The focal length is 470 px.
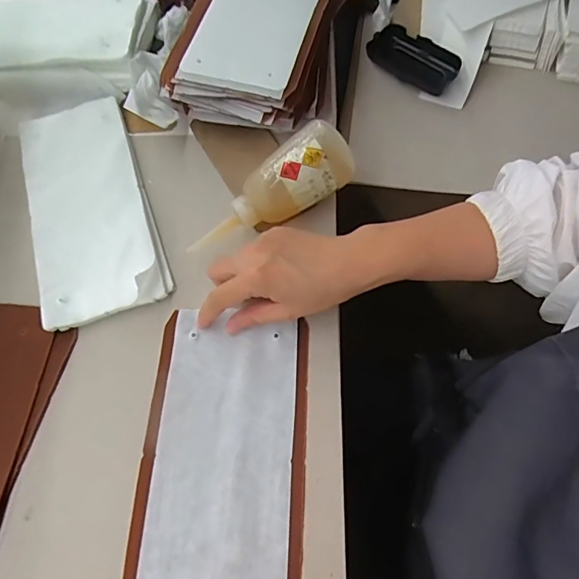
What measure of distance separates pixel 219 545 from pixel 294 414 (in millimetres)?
110

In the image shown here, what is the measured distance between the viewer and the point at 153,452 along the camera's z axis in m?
0.378

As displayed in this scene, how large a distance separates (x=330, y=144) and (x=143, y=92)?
8.46 inches

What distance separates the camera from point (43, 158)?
0.489 meters

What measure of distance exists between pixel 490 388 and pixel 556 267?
0.119 m

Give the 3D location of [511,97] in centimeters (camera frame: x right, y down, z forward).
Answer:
(26.6, -22.9, 56.2)

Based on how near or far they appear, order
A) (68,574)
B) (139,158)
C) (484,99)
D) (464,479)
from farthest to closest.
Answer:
(484,99)
(139,158)
(68,574)
(464,479)

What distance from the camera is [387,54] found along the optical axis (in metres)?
0.558

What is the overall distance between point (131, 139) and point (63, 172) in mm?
80

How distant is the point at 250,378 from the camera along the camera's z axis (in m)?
0.396

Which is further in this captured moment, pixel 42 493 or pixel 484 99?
pixel 484 99

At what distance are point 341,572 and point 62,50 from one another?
1.847ft

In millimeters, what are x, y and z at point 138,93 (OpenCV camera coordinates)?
(-158, -205, 492)

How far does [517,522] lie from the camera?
0.913 ft

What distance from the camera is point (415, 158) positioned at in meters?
0.657

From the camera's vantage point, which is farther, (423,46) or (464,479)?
(423,46)

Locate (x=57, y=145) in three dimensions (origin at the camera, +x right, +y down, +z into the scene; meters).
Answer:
(-0.243, -0.151, 0.493)

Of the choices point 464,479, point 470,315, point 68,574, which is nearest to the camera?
point 464,479

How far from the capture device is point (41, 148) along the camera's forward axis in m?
0.493

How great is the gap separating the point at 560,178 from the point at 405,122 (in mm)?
291

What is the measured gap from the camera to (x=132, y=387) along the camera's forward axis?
42.4cm

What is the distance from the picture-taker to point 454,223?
15.48 inches

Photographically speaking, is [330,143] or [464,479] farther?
[330,143]
